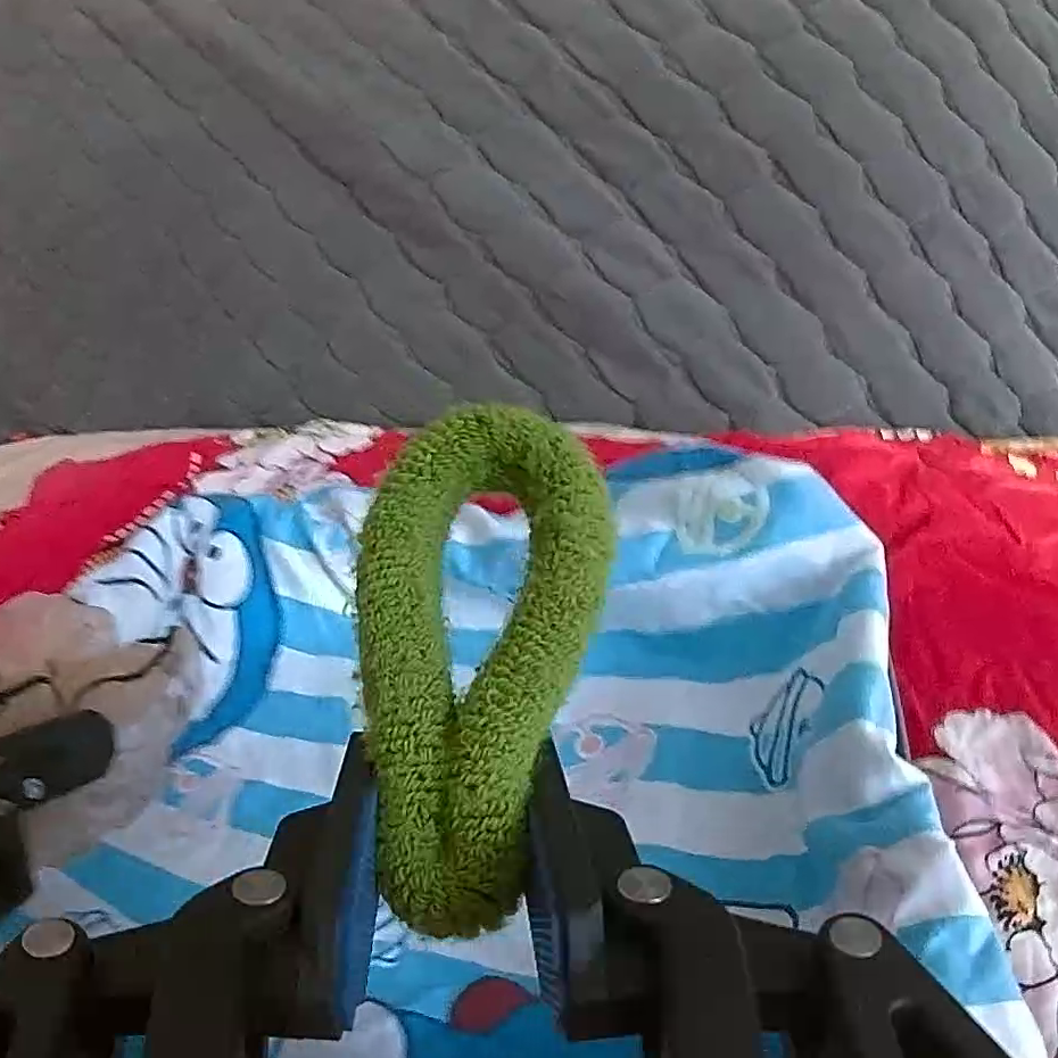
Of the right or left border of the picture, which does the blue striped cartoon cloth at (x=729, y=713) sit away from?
left
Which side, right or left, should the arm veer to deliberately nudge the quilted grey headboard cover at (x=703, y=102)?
right
